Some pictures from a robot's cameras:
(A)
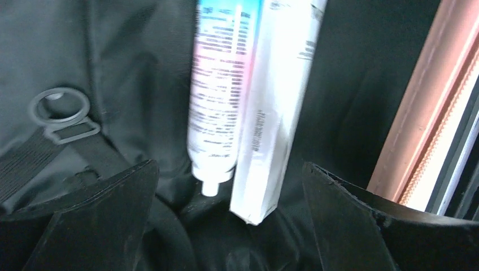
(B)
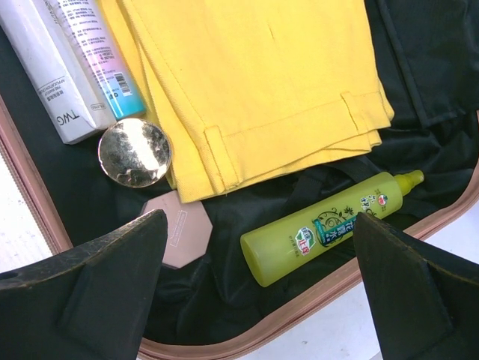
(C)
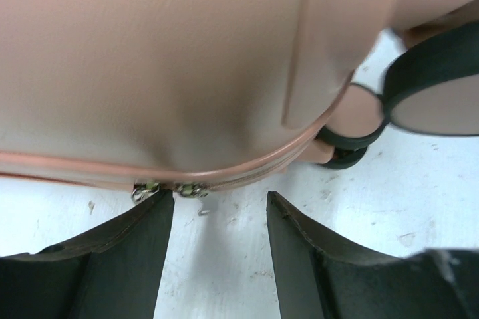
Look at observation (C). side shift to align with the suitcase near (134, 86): Left: 0.021 metres.
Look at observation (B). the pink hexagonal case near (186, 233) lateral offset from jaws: Left: 0.067 metres.
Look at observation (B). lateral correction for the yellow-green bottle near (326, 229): Right: 0.057 metres.
